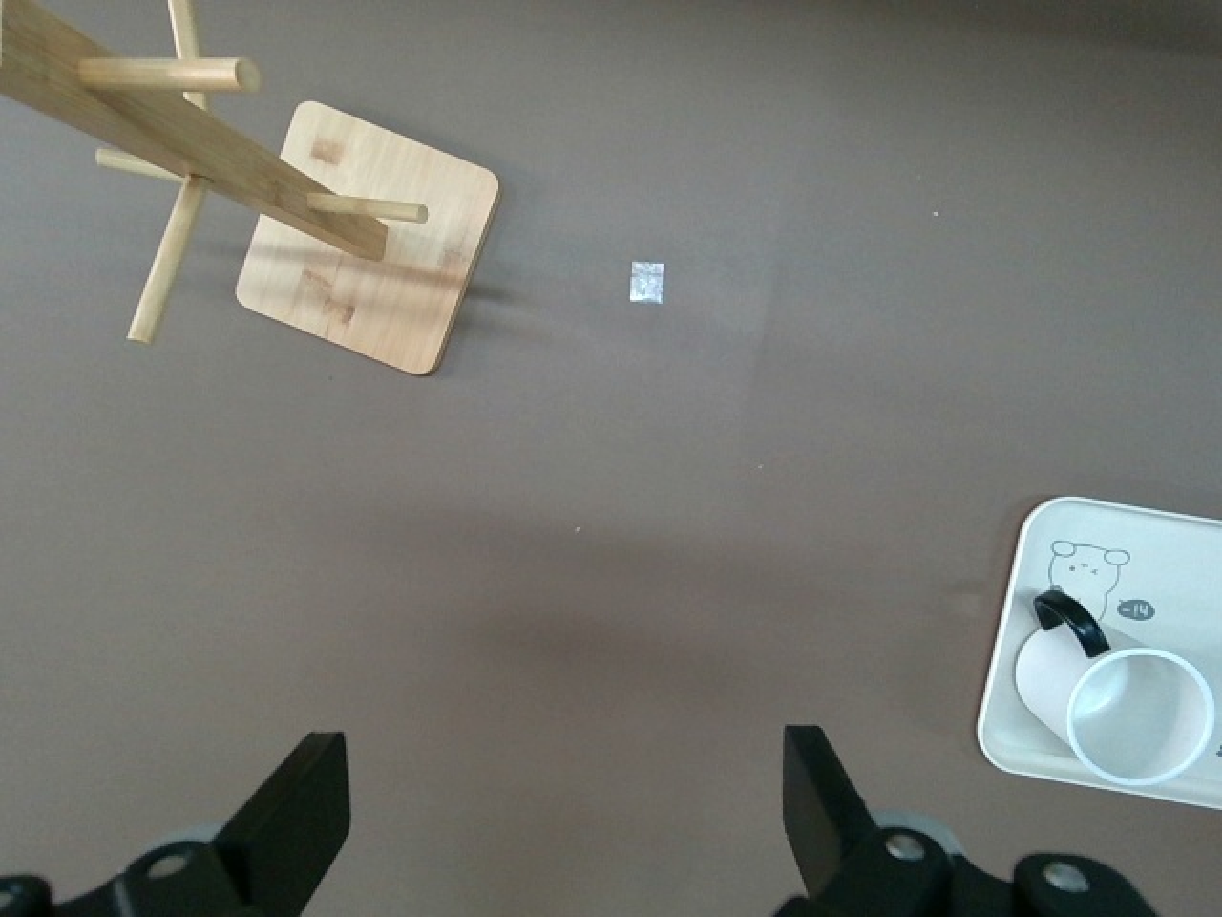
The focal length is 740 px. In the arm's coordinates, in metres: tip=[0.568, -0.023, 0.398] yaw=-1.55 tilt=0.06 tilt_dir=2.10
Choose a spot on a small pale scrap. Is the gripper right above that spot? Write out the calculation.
Small pale scrap: at (646, 272)
Going straight down, the gripper lands at: (629, 487)
Gap right in the picture ≈ 0.015 m
Gap up in the picture ≈ 0.161 m
Picture right, in the arm's axes = (cos(yaw), sin(yaw)) = (cos(-1.55), sin(-1.55)) = (0.021, -1.000)
Picture up, in the arm's axes = (-sin(yaw), cos(yaw)) = (1.000, 0.021)
Move = gap right × picture right + gap up × picture up = 0.015 × (0.021, -1.000) + 0.161 × (1.000, 0.021) = (0.161, -0.012) m
Target = tip + move = (0.568, -0.023) + (0.161, -0.012) = (0.729, -0.035) m
Distance to move = √(0.161² + (-0.012)²) = 0.161 m
Lined up (within 0.02 m)? 0.161 ≥ 0.02, so no
